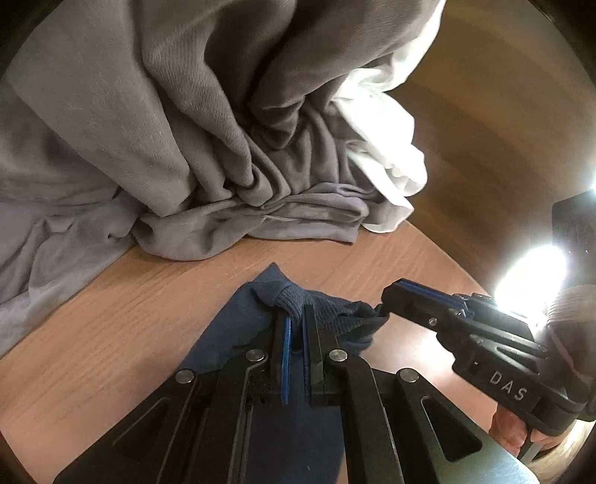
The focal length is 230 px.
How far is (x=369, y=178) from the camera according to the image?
214 millimetres

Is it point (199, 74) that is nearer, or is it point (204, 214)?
point (199, 74)

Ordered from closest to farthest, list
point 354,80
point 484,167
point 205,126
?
point 205,126, point 354,80, point 484,167

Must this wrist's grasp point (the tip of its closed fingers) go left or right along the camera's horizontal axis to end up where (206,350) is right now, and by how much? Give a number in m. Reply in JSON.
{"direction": "left", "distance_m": 0.059}

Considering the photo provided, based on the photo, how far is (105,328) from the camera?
13.5 cm

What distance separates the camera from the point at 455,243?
0.262m

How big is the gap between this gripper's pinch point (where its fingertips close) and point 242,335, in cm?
4.1

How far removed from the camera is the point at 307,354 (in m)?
0.080

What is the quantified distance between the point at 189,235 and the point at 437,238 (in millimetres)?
304

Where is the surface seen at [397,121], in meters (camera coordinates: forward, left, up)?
(0.194, -0.105, 0.132)

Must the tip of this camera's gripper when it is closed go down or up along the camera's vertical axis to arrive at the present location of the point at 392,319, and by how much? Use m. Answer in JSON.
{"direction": "down", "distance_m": 0.031}

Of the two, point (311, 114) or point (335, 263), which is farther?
point (335, 263)

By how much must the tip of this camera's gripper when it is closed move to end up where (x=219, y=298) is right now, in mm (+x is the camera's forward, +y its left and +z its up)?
(50, 63, -6)

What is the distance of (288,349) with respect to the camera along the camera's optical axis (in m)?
0.084

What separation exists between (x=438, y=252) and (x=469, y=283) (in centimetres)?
6.5

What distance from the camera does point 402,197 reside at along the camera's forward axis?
0.232 m

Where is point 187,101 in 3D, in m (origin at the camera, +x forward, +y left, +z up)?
(0.081, 0.050, 0.068)

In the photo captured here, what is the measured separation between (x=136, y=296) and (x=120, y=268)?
3.9 cm

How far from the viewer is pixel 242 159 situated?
14.2cm

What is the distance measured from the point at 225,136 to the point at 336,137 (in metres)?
0.117

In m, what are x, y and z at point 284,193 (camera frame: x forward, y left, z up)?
(0.202, 0.011, 0.050)

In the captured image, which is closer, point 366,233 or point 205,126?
point 205,126

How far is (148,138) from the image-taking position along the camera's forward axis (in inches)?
3.34

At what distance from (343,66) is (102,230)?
217 mm

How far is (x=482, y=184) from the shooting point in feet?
0.646

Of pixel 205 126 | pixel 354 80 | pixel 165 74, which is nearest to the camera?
pixel 165 74

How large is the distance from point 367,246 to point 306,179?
0.104 meters
